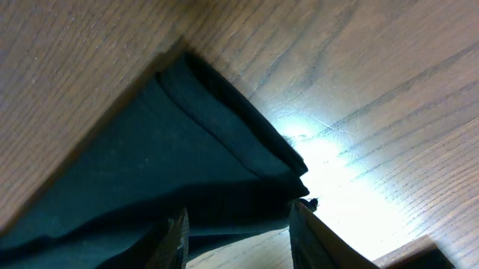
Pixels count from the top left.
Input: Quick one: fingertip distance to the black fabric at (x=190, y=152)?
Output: 8.6 cm
